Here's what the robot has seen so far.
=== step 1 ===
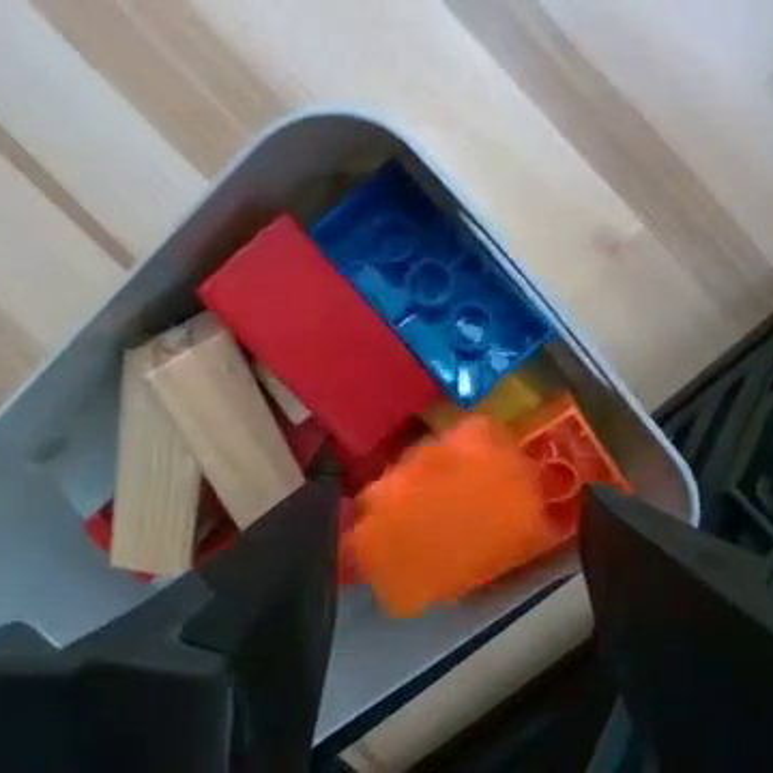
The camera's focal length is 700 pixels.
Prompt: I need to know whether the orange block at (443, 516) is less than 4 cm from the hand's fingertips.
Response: no

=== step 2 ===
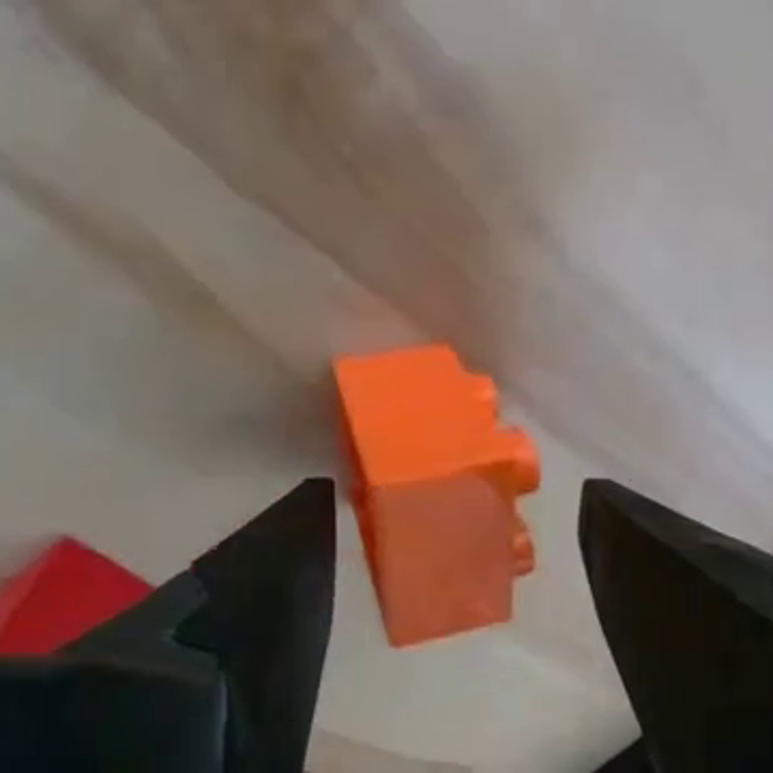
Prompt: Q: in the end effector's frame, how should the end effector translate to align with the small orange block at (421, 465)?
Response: 0.8 cm to the left, then 1.4 cm up

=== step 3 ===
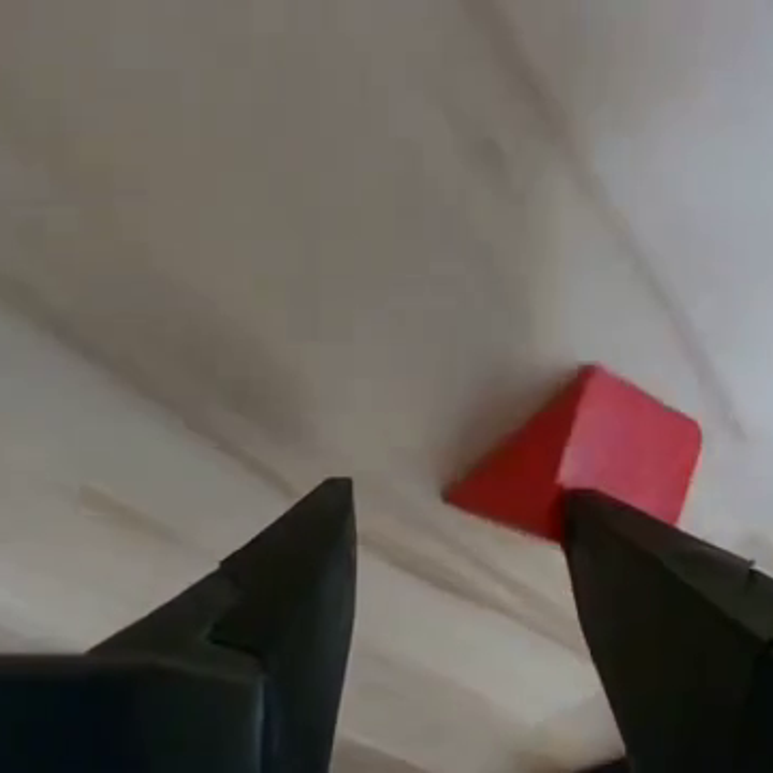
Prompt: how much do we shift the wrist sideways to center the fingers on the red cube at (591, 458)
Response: 1.9 cm to the right

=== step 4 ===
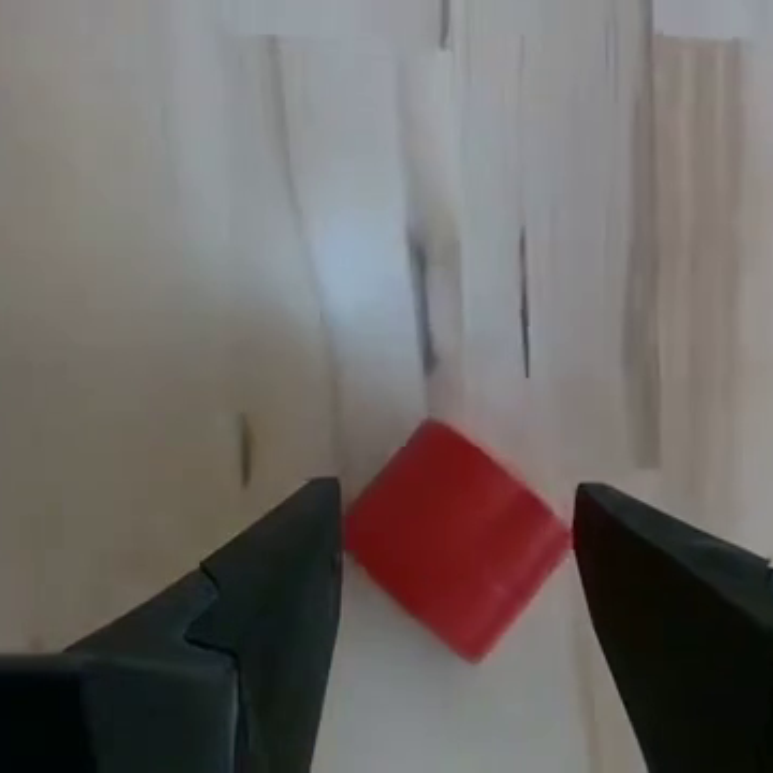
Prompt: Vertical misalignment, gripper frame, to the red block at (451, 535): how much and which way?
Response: 1.1 cm down

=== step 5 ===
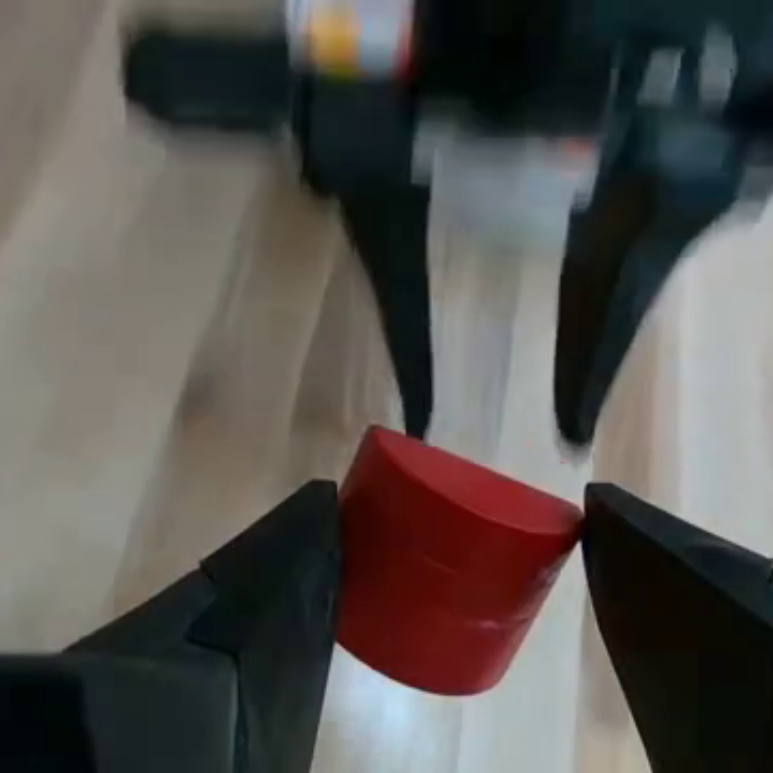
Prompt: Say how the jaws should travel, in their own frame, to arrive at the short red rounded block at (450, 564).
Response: 0.4 cm to the left, then 0.1 cm down, then 1.3 cm back

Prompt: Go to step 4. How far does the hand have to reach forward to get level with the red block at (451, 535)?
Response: roughly 0.9 cm

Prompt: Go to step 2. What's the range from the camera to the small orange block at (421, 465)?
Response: roughly 9.3 cm

